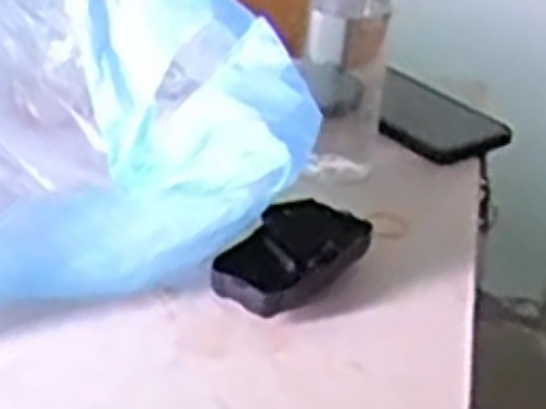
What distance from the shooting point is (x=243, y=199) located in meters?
0.601

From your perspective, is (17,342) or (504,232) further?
(504,232)

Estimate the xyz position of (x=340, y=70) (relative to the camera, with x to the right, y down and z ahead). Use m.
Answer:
(0.044, -0.089, 0.788)

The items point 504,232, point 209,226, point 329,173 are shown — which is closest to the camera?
point 209,226

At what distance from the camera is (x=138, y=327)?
2.112ft

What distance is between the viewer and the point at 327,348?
64.4 centimetres

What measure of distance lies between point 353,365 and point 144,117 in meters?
0.175

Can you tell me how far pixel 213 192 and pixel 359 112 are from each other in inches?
8.61

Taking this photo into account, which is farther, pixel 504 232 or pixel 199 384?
pixel 504 232

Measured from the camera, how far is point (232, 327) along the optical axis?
650mm

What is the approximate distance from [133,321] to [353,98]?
242mm

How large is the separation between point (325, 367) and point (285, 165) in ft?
0.387

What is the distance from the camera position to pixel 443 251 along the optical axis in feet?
2.412

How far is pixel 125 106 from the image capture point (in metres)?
0.641

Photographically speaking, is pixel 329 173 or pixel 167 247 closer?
pixel 167 247

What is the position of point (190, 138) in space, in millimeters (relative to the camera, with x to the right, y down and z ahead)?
(-44, -35, 625)

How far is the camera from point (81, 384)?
60.3cm

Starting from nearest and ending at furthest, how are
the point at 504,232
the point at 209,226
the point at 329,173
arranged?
the point at 209,226
the point at 329,173
the point at 504,232

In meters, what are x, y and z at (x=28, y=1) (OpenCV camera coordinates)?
(-0.155, -0.129, 0.733)

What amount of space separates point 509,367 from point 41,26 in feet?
3.928

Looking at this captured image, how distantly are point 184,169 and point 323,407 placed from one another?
145mm

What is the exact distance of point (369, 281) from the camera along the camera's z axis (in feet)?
2.288

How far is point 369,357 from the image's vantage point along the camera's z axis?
636 millimetres
